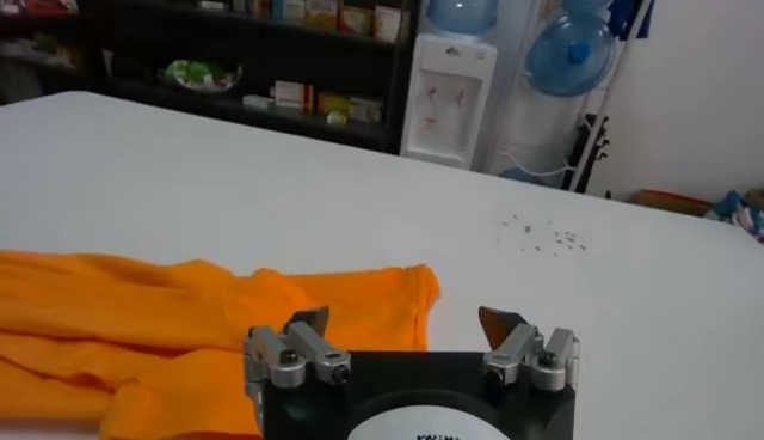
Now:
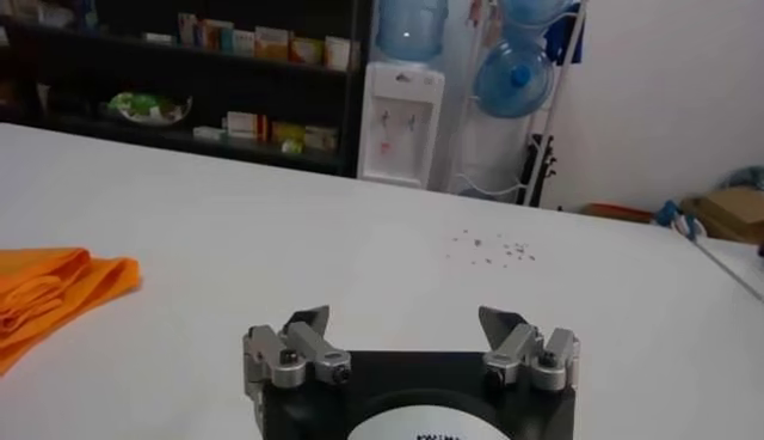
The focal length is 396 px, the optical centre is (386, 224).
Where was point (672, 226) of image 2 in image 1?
[733, 219]
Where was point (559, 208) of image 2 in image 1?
[607, 194]
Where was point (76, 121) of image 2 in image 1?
[136, 87]
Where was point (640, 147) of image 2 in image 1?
[705, 132]
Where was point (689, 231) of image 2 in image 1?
[752, 225]
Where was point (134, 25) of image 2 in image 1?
out of view
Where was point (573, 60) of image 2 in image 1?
[639, 35]
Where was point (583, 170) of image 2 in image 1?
[637, 154]
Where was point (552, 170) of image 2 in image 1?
[603, 153]
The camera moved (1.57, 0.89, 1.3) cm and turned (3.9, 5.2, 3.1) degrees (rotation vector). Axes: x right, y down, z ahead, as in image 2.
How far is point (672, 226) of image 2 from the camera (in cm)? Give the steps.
In image 1: (733, 219)
Lens distortion: small
Without the rotation = (733, 219) rotated by (-3.9, -5.2, -3.1) degrees = (674, 229)
Parallax in y = 229 − 226 = 3 px, too small to triangulate
Depth by eye ≈ 163.1 cm
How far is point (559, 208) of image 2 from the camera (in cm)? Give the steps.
In image 1: (607, 194)
Lens distortion: small
Without the rotation = (607, 194) rotated by (-3.9, -5.2, -3.1) degrees = (560, 211)
Parallax in y = 211 − 208 = 3 px, too small to triangulate
Depth by eye ≈ 192.2 cm
